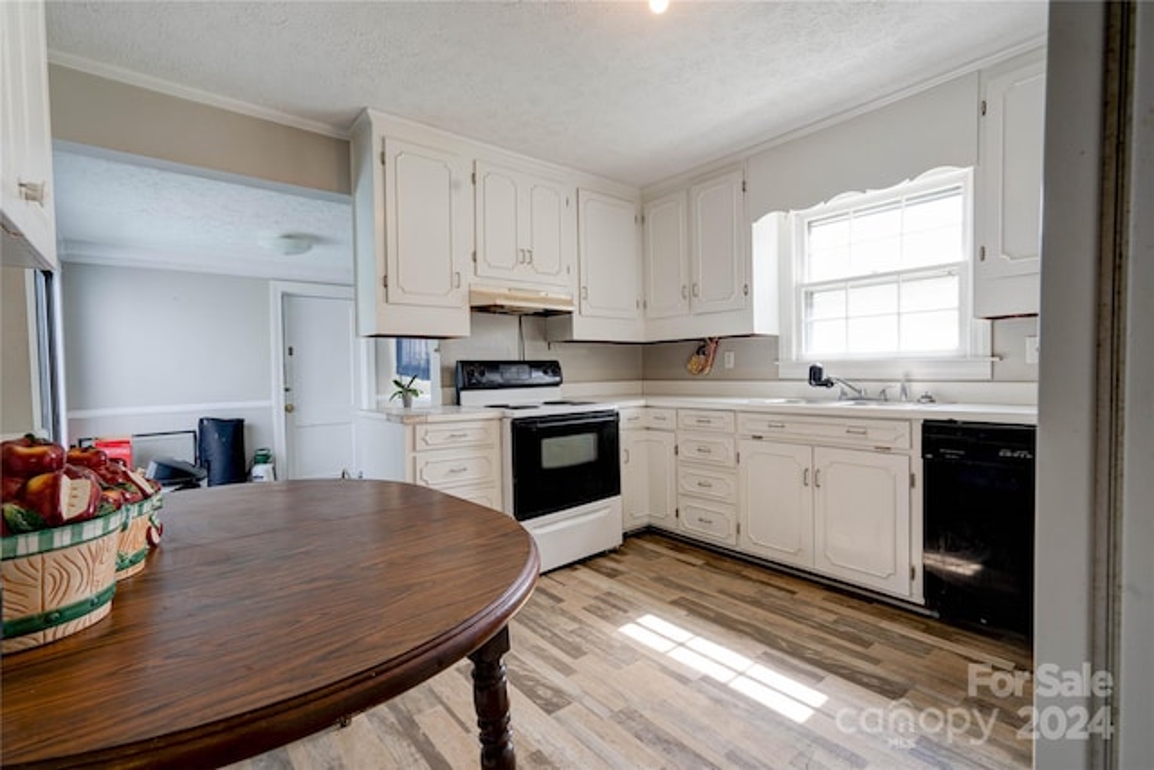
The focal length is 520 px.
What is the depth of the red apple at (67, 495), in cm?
53.5
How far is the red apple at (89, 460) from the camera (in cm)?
72.5
